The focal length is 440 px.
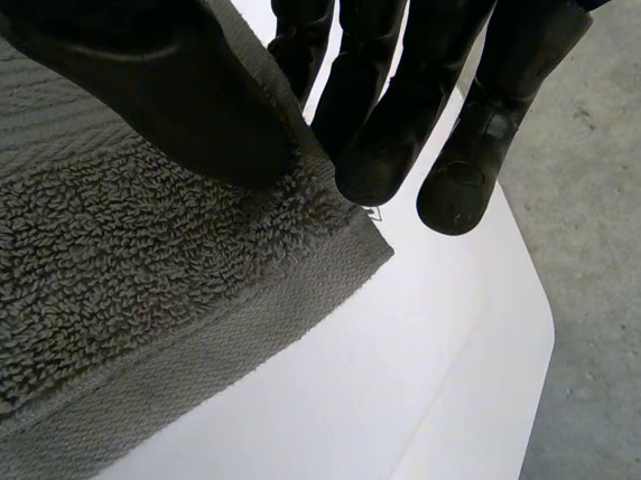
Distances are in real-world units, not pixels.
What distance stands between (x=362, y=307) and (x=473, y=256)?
7.56 inches

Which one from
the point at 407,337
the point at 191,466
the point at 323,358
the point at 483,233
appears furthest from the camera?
the point at 483,233

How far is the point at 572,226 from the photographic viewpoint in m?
0.523

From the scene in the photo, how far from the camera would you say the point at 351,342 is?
0.250 m

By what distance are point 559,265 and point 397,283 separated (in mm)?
344

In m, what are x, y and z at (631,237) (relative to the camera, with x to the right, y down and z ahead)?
(0.346, -0.003, 0.494)

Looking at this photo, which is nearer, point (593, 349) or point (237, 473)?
point (237, 473)

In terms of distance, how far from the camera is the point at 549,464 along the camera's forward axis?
65.6 cm

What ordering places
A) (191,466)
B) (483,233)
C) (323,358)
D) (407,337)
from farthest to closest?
(483,233) > (407,337) > (323,358) > (191,466)

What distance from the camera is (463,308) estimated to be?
0.371 metres

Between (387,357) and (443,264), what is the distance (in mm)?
121

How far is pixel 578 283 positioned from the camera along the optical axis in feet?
1.777

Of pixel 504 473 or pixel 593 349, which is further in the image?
pixel 593 349

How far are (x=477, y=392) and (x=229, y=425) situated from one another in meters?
0.243

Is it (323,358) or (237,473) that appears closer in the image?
(237,473)

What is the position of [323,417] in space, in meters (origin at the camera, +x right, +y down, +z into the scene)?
(0.001, 0.090, 0.223)

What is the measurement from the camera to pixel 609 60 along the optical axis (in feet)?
1.468

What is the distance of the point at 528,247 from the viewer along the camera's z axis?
55.9 cm

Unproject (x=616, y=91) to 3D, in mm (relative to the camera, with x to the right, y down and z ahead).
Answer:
(304, -153, 453)

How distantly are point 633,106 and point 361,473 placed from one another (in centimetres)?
45.0

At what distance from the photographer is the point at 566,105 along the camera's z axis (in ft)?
1.580

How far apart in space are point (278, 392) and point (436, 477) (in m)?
0.153

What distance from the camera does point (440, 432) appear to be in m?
0.304
